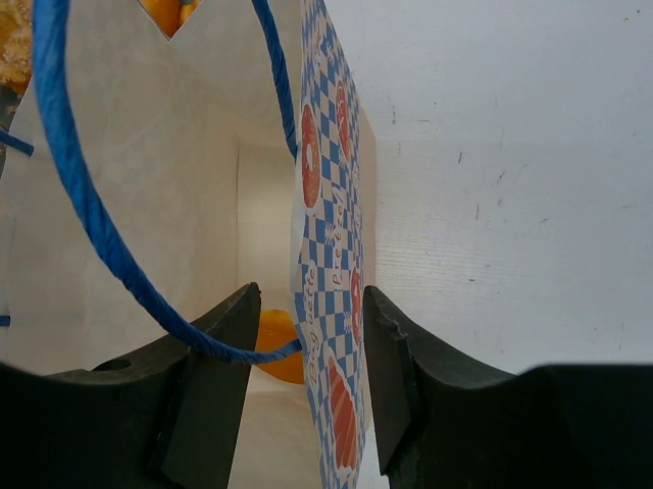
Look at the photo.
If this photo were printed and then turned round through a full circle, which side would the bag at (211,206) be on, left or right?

Left

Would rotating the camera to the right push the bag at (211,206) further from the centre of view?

Yes

